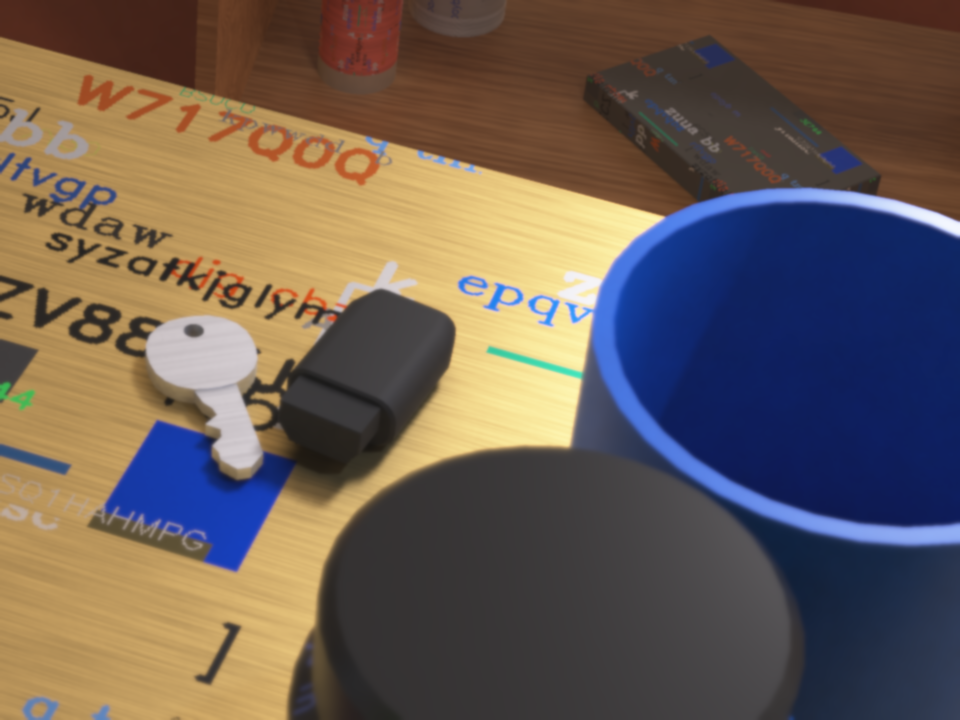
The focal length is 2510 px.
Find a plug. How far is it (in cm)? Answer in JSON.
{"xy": [366, 374], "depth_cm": 46.7}
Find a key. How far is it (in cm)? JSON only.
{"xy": [211, 382], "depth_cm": 47.3}
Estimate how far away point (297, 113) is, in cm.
163.1
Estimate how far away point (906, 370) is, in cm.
39.4
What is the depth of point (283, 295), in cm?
50.0
